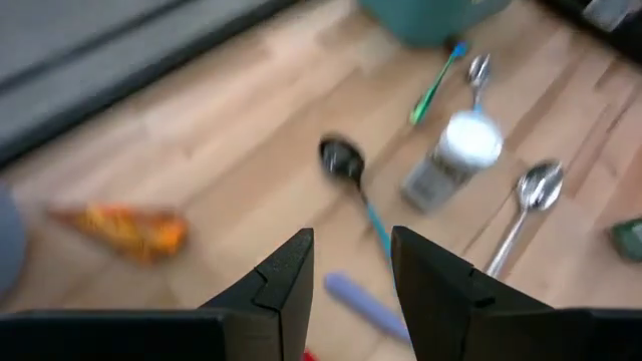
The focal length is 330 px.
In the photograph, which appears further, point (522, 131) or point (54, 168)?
point (522, 131)

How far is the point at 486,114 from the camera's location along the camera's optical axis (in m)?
0.402

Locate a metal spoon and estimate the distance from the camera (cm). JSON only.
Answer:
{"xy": [527, 201], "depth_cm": 34.5}

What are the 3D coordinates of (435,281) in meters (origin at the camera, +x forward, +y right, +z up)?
(0.072, 0.025, -0.022)

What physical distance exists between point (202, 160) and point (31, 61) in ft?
0.739

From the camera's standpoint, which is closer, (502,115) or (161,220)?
(161,220)

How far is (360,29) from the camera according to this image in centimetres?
43.5

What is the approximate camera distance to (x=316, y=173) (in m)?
0.341

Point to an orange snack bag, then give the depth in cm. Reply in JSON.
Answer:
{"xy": [130, 230], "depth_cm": 21.4}

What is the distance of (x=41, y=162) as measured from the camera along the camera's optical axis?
0.310 meters

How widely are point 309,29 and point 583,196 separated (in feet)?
1.274

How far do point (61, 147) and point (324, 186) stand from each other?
0.263 meters

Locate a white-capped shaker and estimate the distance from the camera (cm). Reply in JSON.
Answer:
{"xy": [450, 159], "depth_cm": 25.3}

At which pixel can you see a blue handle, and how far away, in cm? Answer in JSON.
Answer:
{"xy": [377, 224], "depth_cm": 32.1}

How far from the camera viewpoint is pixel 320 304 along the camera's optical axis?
0.947 ft

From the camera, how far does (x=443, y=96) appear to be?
0.405 meters

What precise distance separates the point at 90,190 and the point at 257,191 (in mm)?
156

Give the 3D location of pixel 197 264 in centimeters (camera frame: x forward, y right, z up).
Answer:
(29.0, -11.3, -7.2)

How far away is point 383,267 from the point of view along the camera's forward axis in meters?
0.309

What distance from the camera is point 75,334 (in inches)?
1.42

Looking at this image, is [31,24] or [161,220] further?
[31,24]
